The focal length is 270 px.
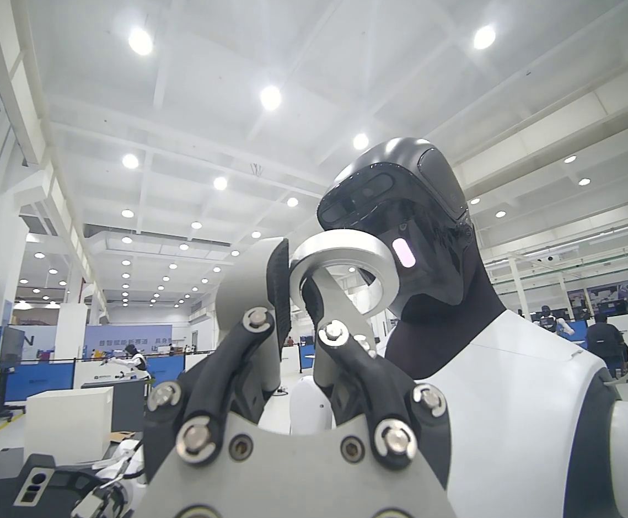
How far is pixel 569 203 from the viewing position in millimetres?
5425

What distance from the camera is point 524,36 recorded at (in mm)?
2941

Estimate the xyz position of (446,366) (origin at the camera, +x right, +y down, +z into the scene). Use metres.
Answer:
(0.139, 0.113, 0.279)

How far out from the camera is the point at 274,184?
5.354m

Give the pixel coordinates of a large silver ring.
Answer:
(339, 242)

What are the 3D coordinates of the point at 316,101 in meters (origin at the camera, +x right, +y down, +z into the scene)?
(0.033, -2.285, 3.821)

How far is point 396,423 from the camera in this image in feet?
0.209

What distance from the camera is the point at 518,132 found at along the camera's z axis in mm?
4047

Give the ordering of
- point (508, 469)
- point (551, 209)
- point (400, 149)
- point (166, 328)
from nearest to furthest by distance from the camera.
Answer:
1. point (508, 469)
2. point (400, 149)
3. point (551, 209)
4. point (166, 328)

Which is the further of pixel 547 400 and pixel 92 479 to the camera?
pixel 92 479

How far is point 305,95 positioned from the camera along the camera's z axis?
371.5 cm

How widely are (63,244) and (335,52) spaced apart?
706.3 cm

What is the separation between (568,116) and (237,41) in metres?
4.521

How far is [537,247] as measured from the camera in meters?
6.273

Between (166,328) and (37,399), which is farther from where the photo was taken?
(166,328)

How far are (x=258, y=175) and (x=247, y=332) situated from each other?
540.7 centimetres

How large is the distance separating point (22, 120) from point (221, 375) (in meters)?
5.212

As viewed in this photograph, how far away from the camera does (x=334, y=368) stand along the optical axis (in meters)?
0.085
